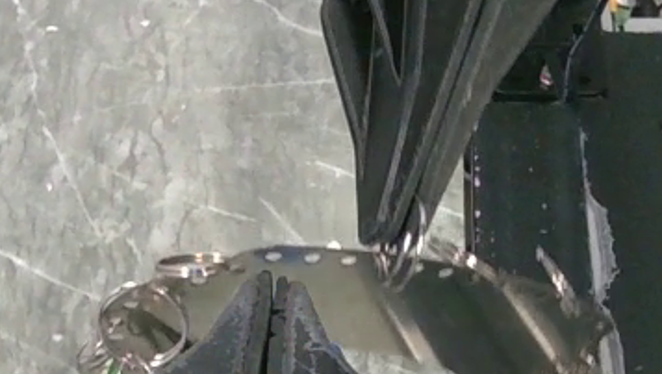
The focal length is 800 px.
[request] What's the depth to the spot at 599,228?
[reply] about 43.9 cm
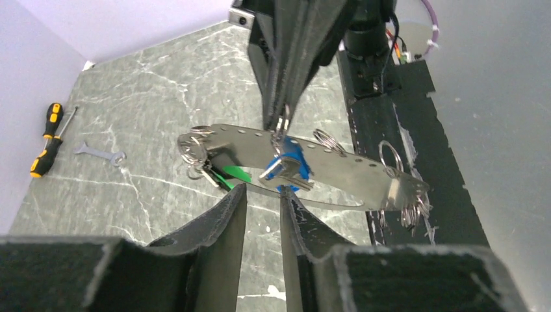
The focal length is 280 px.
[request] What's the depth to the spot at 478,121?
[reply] about 36.4 cm
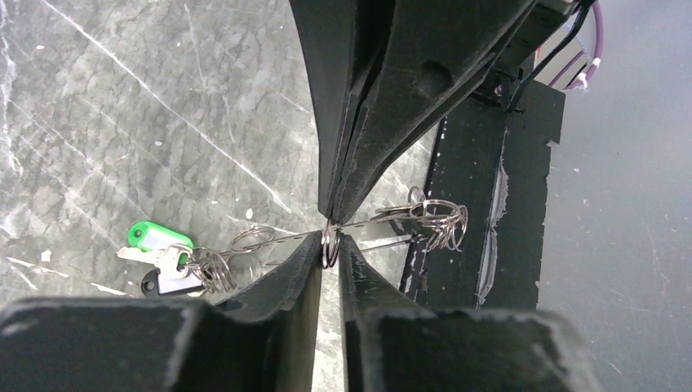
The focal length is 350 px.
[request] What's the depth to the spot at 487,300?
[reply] about 29.2 cm
